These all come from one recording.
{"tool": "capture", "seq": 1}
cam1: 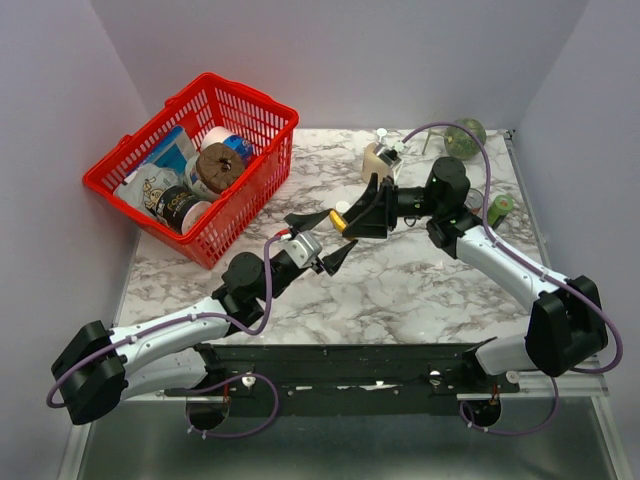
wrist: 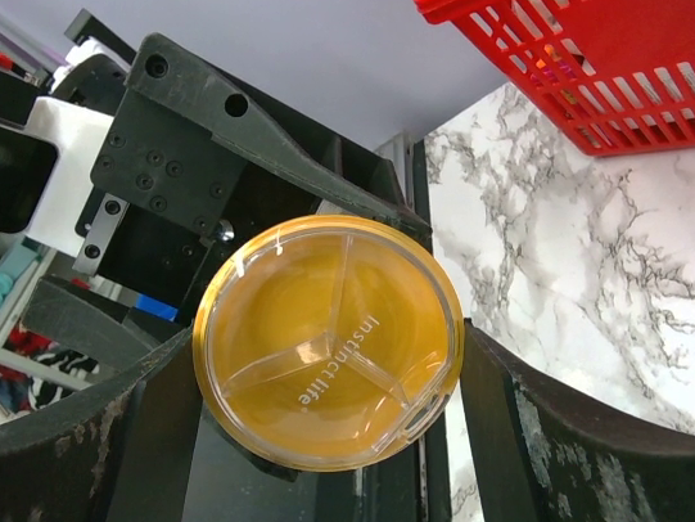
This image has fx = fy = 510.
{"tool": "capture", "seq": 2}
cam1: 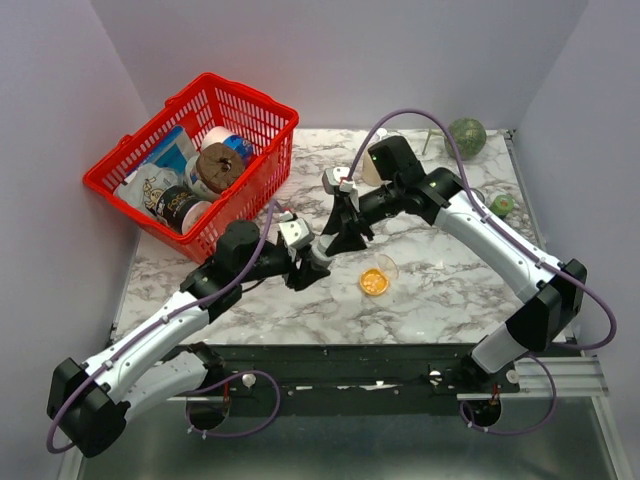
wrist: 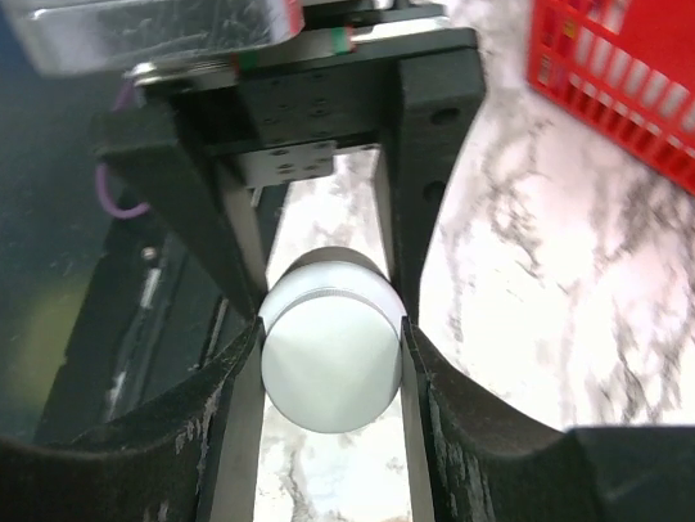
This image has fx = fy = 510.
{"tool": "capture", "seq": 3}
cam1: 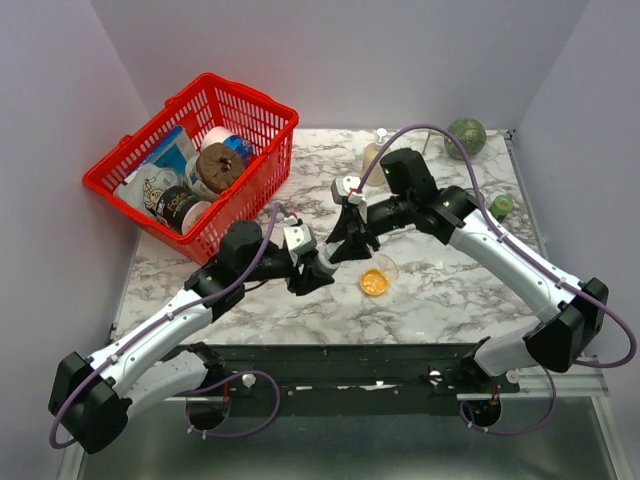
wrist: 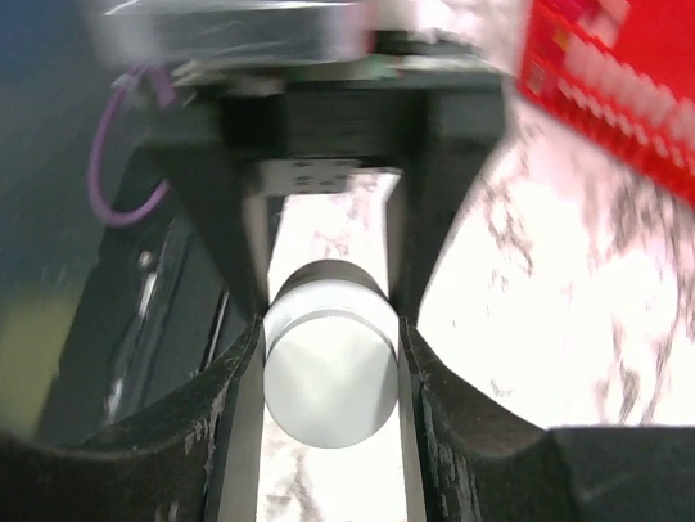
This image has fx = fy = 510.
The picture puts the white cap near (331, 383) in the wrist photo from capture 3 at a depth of 14 centimetres.
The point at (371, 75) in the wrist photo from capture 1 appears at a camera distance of 71 centimetres.
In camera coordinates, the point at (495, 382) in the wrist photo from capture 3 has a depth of 40 centimetres.
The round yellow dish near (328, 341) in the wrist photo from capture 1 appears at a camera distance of 14 centimetres.
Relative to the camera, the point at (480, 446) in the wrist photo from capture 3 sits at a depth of 6 centimetres.
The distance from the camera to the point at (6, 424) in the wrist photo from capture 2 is 43 centimetres.
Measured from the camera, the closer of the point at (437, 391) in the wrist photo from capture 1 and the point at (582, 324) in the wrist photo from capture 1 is the point at (437, 391) in the wrist photo from capture 1.
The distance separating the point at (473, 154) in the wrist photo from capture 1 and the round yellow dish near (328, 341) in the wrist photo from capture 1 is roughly 55 centimetres.
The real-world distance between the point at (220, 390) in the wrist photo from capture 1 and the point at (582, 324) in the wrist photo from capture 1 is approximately 36 centimetres.
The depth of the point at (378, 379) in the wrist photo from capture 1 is 14 centimetres.
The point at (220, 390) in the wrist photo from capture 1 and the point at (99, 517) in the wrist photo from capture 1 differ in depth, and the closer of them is the point at (99, 517) in the wrist photo from capture 1.
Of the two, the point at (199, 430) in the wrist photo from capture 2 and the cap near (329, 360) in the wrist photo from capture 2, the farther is the cap near (329, 360) in the wrist photo from capture 2.
